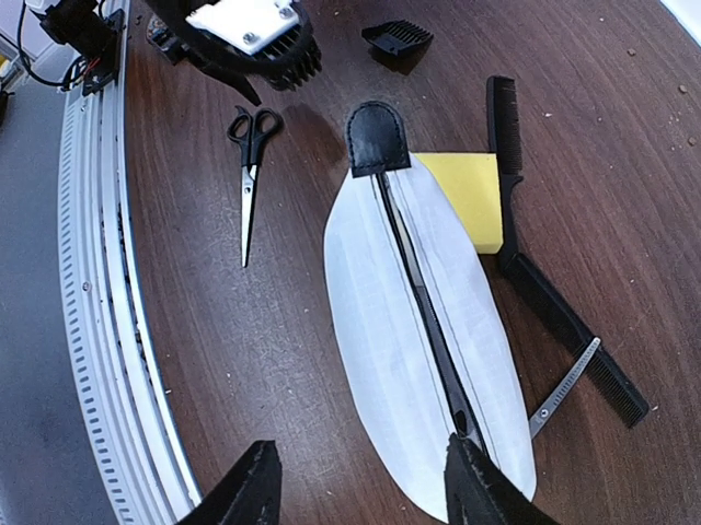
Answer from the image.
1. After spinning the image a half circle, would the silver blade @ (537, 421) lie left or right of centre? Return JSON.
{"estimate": "left"}
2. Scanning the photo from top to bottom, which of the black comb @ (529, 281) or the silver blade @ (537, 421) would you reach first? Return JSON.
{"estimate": "the black comb"}
